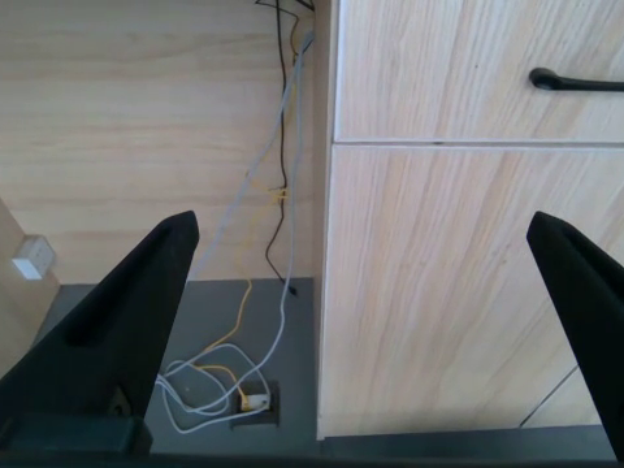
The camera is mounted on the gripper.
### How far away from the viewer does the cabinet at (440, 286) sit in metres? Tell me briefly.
The cabinet at (440, 286) sits 0.516 m from the camera.

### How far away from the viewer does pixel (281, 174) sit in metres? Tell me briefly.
Pixel (281, 174) sits 1.033 m from the camera.

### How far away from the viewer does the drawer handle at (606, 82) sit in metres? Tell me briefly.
The drawer handle at (606, 82) sits 0.323 m from the camera.

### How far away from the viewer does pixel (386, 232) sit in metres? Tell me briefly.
Pixel (386, 232) sits 0.453 m from the camera.

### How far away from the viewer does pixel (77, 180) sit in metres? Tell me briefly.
Pixel (77, 180) sits 1.057 m from the camera.

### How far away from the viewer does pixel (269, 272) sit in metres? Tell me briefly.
Pixel (269, 272) sits 1.276 m from the camera.

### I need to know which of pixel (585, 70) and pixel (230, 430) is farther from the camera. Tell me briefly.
Between pixel (585, 70) and pixel (230, 430), the greater distance from the camera belongs to pixel (230, 430).

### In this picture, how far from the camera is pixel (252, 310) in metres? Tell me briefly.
Relative to the camera, pixel (252, 310) sits at a depth of 1.230 m.

